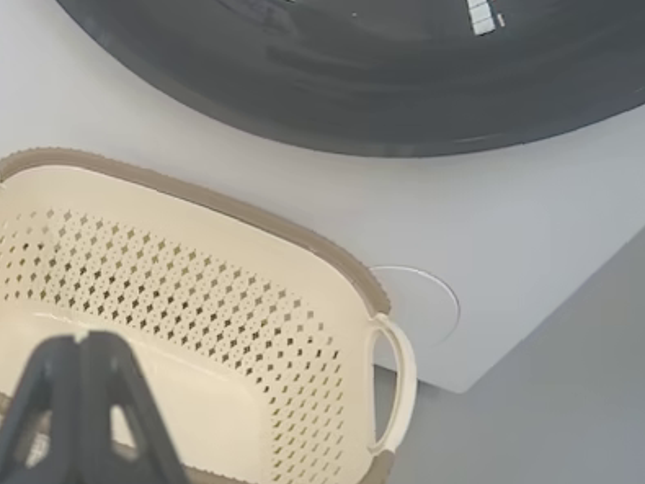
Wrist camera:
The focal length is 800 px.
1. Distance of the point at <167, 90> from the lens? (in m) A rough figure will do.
~0.45 m
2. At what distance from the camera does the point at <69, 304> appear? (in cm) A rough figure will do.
~57 cm
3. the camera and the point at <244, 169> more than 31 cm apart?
yes
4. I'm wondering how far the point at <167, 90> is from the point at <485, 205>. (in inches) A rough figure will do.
~9 in
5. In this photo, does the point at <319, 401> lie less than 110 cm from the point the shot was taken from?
yes
